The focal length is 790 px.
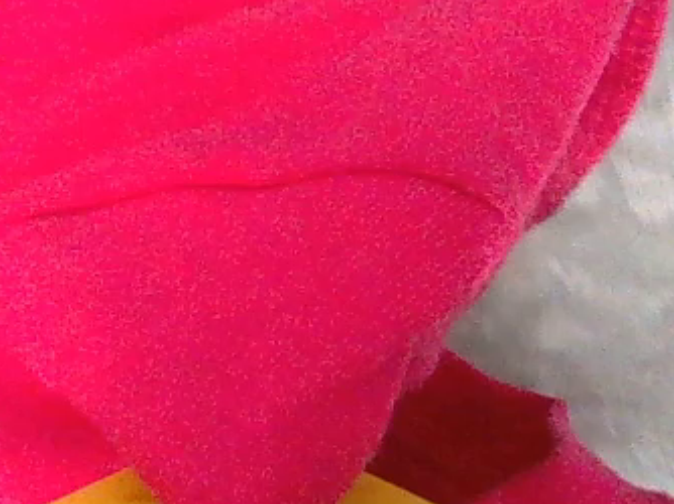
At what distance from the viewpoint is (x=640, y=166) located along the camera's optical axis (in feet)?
0.62

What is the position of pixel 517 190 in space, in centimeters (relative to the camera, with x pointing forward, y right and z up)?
(14.2, 3.1, 1.1)

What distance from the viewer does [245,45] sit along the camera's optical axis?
0.17m

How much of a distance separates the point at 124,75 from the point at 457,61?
7.5 centimetres

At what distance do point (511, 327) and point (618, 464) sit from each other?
1.58 inches

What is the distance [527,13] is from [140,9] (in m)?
0.09

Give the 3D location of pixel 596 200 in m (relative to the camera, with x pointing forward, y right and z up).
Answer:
(0.189, 0.058, 0.012)

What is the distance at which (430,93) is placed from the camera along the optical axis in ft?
0.49

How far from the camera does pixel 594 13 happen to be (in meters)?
0.16

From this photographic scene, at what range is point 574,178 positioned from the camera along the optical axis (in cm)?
18.2

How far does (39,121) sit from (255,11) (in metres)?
0.06

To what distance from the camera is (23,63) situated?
18.3 cm

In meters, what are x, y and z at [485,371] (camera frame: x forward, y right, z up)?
(0.196, 0.034, -0.028)

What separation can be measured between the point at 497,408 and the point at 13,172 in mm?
120

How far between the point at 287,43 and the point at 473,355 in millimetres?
86

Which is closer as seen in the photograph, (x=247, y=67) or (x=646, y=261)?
(x=247, y=67)

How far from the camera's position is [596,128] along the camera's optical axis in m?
0.18

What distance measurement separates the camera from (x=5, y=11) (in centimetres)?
18.3

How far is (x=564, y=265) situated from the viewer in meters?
0.19
